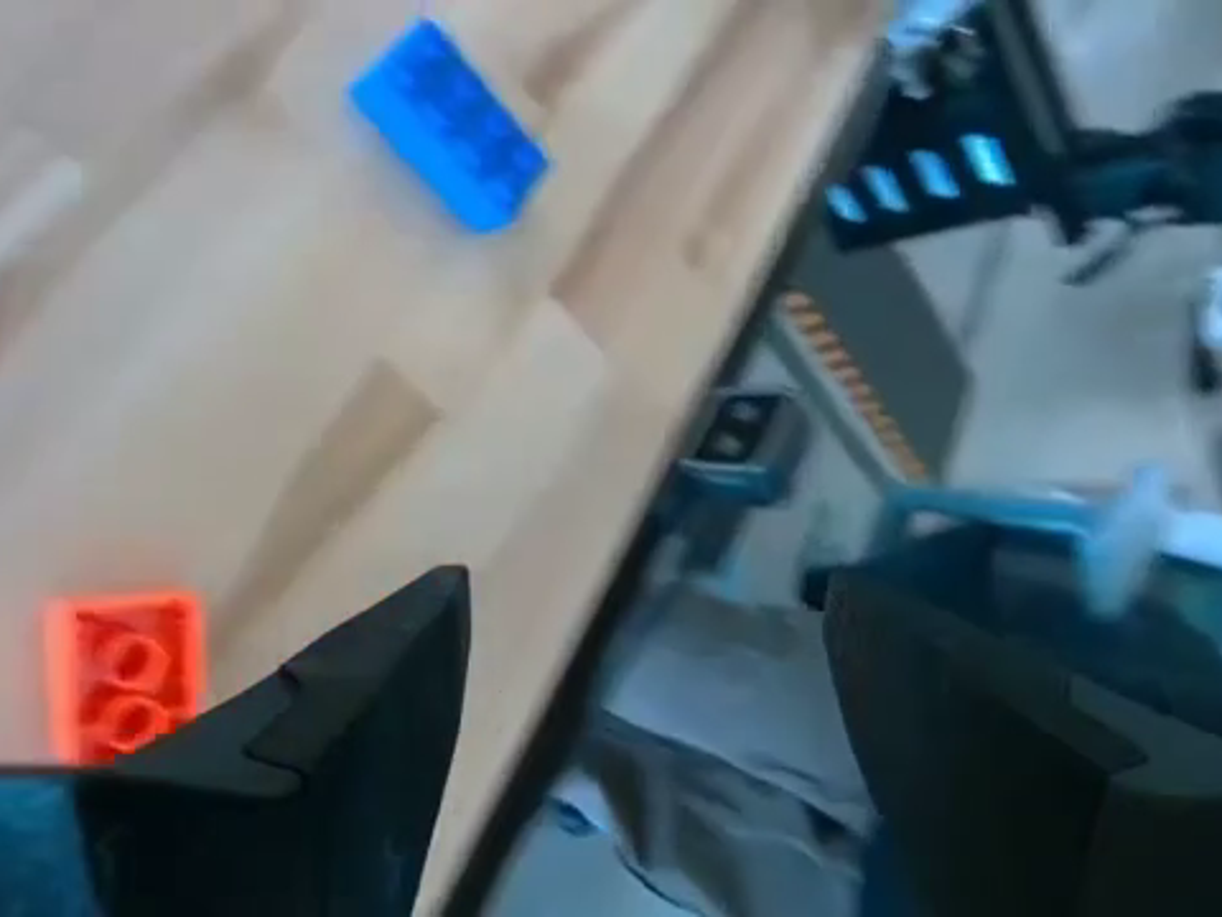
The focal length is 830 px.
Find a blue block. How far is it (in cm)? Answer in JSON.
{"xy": [421, 92], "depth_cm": 27.6}
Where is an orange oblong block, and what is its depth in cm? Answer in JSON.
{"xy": [128, 673], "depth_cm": 21.7}
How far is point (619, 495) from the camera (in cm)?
36.6
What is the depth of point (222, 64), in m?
0.256
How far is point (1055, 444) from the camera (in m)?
2.829
